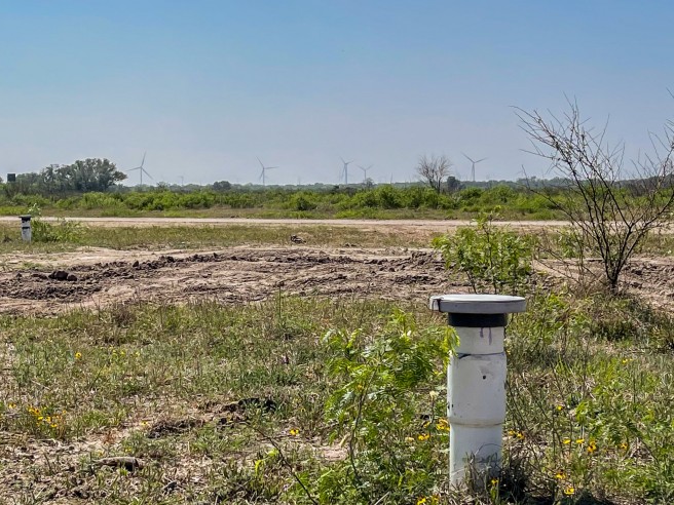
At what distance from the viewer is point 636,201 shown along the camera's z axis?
12.0 m

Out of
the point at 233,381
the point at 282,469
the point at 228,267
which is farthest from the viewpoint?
the point at 228,267

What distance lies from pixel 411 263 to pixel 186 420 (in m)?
9.71

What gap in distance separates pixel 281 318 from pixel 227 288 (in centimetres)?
353

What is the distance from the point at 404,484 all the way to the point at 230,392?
8.42 ft

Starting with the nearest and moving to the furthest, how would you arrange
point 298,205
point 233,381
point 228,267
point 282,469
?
1. point 282,469
2. point 233,381
3. point 228,267
4. point 298,205

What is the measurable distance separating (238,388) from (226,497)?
7.02 feet

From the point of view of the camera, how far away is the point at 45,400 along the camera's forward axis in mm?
6209

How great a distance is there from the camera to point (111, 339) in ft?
29.0

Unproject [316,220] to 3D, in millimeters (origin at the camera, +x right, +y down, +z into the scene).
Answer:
(-877, -1411, 38058)

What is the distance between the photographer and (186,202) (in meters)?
58.2

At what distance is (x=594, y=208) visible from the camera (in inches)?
471

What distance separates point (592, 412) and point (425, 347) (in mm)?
1801

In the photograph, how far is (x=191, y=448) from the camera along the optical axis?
5.20 meters

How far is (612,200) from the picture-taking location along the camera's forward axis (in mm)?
11863

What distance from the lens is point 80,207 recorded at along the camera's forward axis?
60.1 metres

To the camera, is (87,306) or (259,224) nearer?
(87,306)

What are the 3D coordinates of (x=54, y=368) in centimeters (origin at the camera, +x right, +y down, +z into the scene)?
(-236, 98, 723)

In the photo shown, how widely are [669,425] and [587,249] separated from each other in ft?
29.3

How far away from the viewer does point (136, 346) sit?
8.53m

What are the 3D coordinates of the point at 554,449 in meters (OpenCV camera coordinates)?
(1.18, 1.07, 4.79)

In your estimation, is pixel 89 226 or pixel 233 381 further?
pixel 89 226
